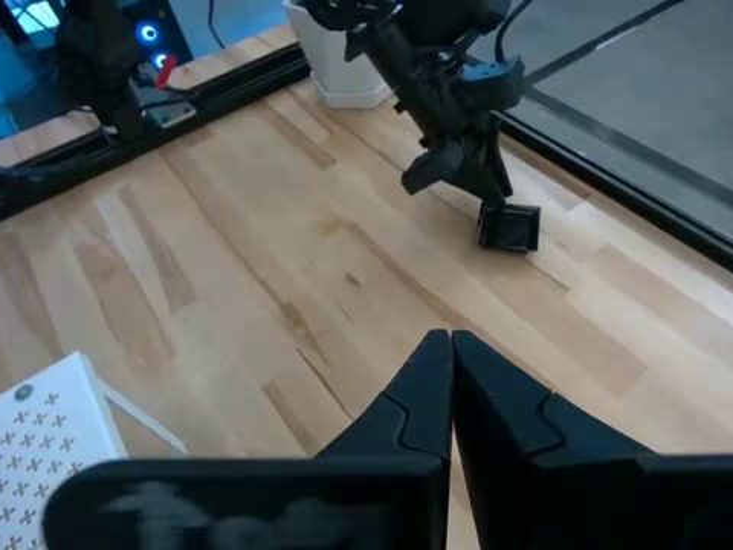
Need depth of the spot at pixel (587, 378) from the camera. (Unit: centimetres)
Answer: 39.9 cm.
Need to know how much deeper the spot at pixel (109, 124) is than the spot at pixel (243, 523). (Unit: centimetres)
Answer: 63.0 cm.
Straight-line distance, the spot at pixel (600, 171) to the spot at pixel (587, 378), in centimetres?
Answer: 24.8 cm.
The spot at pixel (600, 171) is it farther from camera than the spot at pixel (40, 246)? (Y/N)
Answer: N.
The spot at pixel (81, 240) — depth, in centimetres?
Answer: 60.4 cm.
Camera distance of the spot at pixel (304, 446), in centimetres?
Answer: 40.6 cm.
